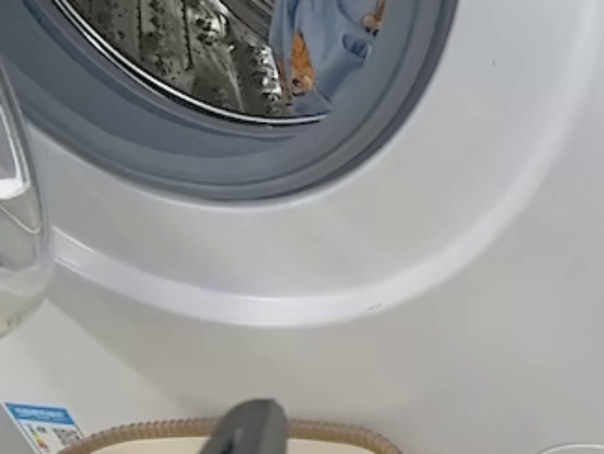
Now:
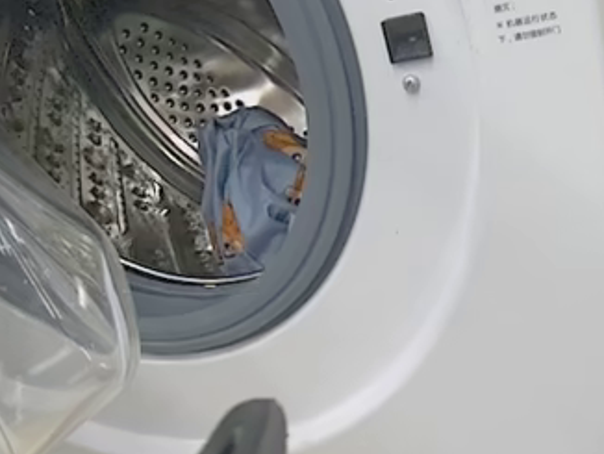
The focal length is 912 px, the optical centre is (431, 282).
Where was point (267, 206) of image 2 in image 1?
[342, 36]
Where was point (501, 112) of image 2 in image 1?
out of view
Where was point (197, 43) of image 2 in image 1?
out of view
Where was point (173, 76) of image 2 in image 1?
out of view
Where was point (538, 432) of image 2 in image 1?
out of view
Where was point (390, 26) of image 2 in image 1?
out of view
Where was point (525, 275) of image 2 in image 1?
out of view
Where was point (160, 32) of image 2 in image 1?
out of view
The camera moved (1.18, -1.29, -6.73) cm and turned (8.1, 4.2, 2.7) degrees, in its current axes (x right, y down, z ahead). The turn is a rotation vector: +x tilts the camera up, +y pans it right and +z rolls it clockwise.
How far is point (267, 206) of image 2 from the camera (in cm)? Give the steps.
In image 1: (342, 36)
Lens distortion: small
With the camera's turn undone = (342, 36) rotated by (-8.1, -4.2, -2.7) degrees = (269, 174)
Shift in y = 174 - 206 = -32 px
Pixels from centre = 174 - 282 = -108 px
Depth = (focal length * move down - pixels from centre * move ahead) / shift = (912 * (-1.29) - (-108) * (-6.73)) / (-32) = (-1176.48 - 726.84) / (-32) = -1903.32 / (-32) = 59.5 cm
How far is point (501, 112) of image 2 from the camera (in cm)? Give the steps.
In image 1: out of view, so can't triangulate
Depth by eye: about 41.1 cm
